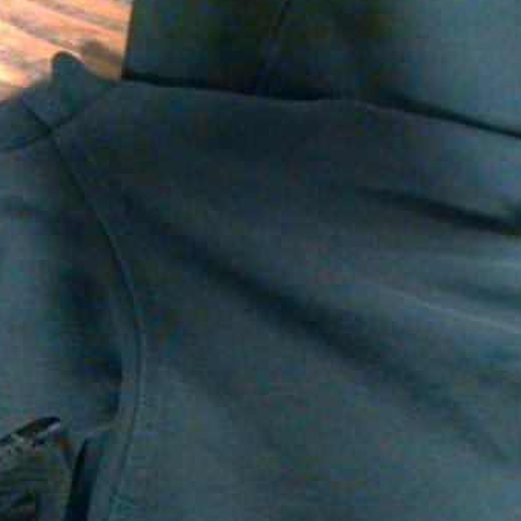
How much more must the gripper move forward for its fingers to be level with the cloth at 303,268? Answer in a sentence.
Counting only the direction the gripper points, the cloth at 303,268 is ahead of the jaw tips by 103mm.

